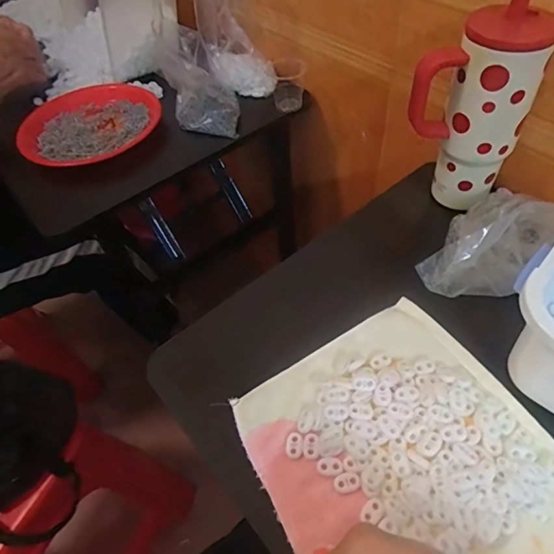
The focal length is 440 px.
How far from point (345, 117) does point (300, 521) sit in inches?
26.02

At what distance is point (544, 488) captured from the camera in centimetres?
35.9

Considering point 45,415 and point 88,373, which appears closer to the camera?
point 45,415

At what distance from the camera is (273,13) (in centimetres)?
78.9

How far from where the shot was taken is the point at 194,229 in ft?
3.329

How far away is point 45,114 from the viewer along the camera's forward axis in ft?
2.743

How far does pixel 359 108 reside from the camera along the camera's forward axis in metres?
0.765

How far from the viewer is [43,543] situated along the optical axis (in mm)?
661

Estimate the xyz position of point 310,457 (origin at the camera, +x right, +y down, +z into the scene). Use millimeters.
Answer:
(30, 159, 390)

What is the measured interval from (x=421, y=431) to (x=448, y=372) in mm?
70

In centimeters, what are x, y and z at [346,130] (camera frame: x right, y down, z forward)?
(12.9, -27.0, 81.4)

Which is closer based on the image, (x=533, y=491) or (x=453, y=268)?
(x=533, y=491)

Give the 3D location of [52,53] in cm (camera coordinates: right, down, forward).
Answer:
(-53.3, -53.1, 105.2)

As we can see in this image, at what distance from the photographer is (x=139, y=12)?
2.645 feet

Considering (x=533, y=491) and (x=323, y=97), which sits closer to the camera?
(x=533, y=491)

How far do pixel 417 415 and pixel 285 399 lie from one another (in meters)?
0.123

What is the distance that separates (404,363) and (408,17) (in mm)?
448

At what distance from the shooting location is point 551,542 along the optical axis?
338 mm

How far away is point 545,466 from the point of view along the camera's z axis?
36.9 cm

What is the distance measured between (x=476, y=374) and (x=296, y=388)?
175 mm

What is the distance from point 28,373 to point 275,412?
56.5cm

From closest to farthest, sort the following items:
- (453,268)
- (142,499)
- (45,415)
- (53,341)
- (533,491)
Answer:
(533,491)
(453,268)
(45,415)
(142,499)
(53,341)

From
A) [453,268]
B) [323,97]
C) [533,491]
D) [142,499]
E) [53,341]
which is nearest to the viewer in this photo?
[533,491]
